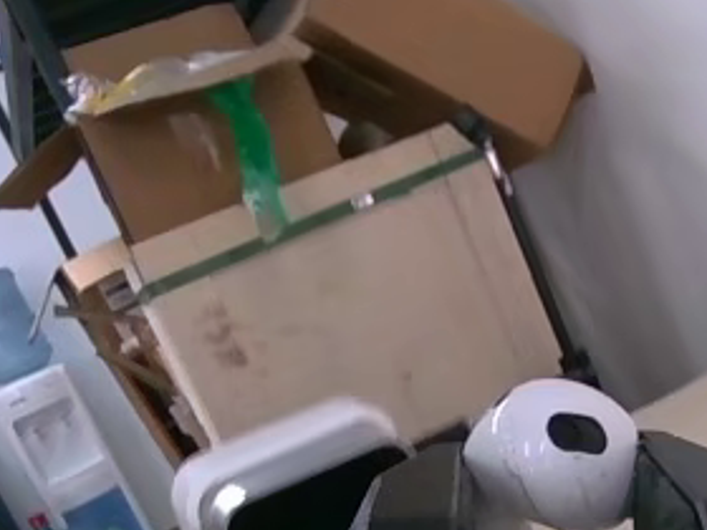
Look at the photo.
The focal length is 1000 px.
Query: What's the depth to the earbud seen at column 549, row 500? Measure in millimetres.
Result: approx. 95mm
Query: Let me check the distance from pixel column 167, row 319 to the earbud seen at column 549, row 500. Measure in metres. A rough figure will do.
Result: approx. 0.98m
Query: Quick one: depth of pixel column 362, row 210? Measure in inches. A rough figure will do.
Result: approx. 45in
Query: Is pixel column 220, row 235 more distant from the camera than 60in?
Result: no
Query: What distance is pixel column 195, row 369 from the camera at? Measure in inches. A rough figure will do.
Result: approx. 42in
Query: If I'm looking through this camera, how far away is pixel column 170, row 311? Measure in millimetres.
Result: approx. 1057mm
